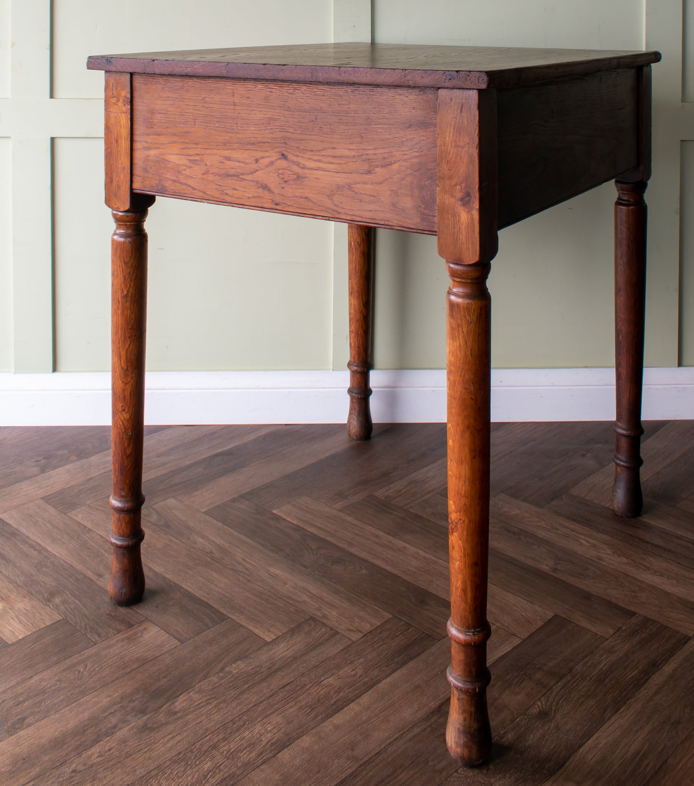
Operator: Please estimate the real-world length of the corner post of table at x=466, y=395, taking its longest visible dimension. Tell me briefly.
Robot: Roughly 0.7 m at its longest.
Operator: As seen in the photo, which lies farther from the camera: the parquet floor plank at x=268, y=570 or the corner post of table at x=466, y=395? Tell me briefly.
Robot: Probably the parquet floor plank.
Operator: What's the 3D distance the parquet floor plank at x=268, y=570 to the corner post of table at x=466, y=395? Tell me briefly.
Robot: My estimate is 0.6 m.
